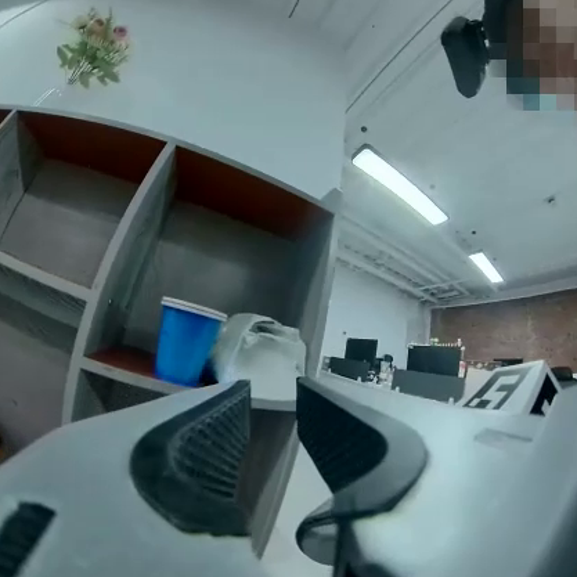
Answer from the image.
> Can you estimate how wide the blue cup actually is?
5.5 centimeters
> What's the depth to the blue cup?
19.9 centimeters
